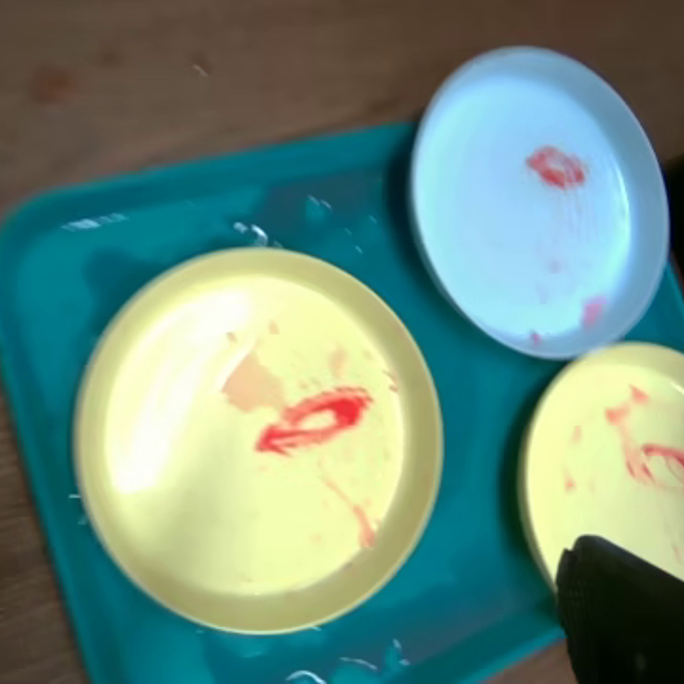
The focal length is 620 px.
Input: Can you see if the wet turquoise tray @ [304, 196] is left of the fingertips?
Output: No
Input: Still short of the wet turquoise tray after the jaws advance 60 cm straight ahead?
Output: No
